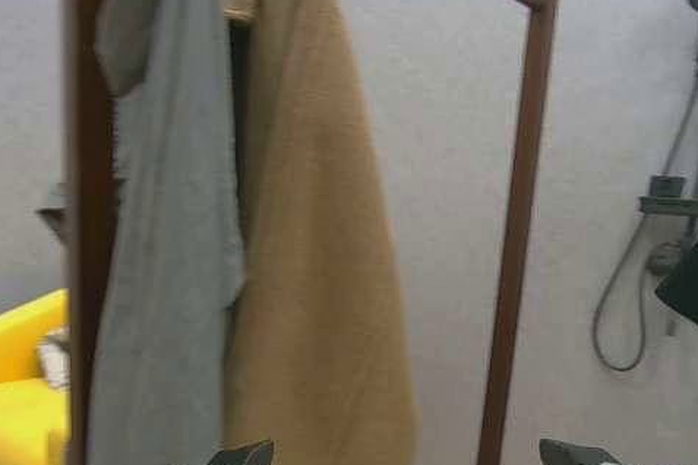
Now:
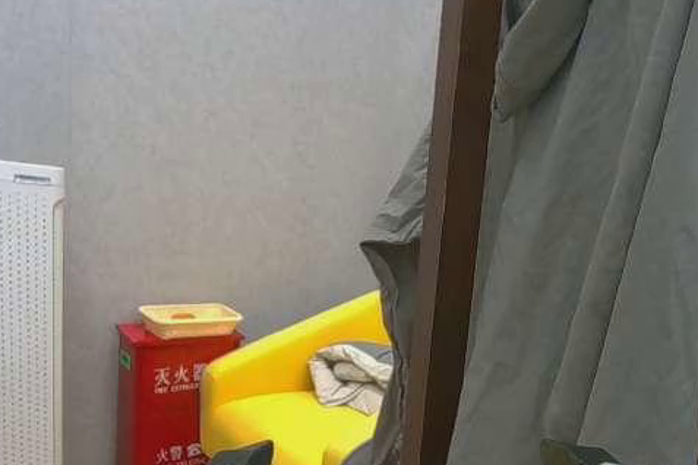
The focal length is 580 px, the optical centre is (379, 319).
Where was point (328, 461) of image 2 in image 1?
[51, 443]
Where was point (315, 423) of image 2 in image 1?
[43, 408]
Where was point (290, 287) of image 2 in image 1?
[12, 268]
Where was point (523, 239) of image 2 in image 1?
[129, 200]
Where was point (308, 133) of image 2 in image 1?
[18, 98]
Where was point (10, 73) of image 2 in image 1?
out of view
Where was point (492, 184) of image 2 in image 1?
[119, 154]
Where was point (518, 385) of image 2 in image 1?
[134, 324]
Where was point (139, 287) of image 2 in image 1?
out of view
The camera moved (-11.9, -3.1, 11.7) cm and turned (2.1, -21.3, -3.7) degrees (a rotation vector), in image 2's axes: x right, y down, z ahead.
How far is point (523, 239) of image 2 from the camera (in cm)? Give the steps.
Same point in image 1: (129, 200)
Lens distortion: small
Without the rotation = (129, 200) rotated by (-2.1, 21.3, 3.7) degrees = (366, 223)
Parallax in x = 366 - 523 = -157 px
Pixels from centre = 366 - 379 = -13 px
Depth = (focal length × move right - pixels from centre × move ahead) / parallax = (580 × (-11.9) - (-13) × 11.7) / (-157) = (-6902 - (-152.1)) / (-157) = -6749.9 / (-157) = 43.0 cm
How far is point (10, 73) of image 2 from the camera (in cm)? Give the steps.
Same point in image 1: out of view, so can't triangulate
Estimated depth ≈ 156.0 cm
